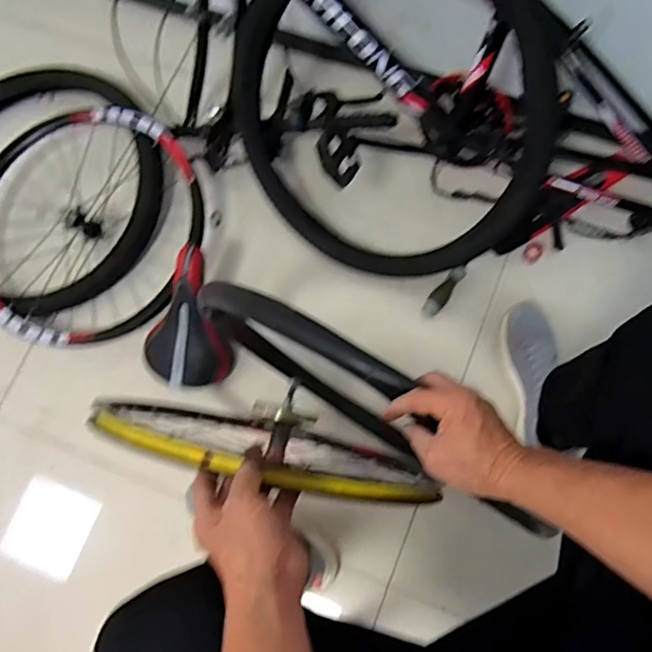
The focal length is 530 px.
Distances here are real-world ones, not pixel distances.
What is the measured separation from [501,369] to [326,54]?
715mm

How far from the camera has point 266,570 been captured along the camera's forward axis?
404 millimetres

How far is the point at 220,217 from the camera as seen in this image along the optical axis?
43.17 inches

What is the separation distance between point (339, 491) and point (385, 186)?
0.701 m

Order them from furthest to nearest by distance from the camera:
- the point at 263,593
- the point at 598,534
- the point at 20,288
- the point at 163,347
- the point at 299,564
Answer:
the point at 20,288
the point at 163,347
the point at 299,564
the point at 263,593
the point at 598,534

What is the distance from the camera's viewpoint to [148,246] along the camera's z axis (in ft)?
3.482

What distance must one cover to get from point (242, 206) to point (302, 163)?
146 millimetres

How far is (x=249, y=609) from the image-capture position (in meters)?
0.387

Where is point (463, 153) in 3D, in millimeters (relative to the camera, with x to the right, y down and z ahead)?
(240, -297, 919)

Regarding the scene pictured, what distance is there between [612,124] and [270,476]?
2.170 ft

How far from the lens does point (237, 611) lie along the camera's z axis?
0.388 m

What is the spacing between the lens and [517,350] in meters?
0.891

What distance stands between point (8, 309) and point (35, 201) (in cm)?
21.0

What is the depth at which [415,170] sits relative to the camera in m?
1.025

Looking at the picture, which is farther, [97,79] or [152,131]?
[97,79]

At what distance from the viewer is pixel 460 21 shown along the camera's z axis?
2.923 ft

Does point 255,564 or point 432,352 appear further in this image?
point 432,352

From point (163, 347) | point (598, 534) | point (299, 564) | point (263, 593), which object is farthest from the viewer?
point (163, 347)

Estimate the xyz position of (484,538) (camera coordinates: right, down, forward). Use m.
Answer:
(0.265, 0.355, 0.846)

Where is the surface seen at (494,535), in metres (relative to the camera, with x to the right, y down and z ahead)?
(0.280, 0.348, 0.840)

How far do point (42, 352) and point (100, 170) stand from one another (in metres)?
0.364

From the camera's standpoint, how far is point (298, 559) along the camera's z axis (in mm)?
440

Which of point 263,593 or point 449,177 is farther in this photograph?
point 449,177
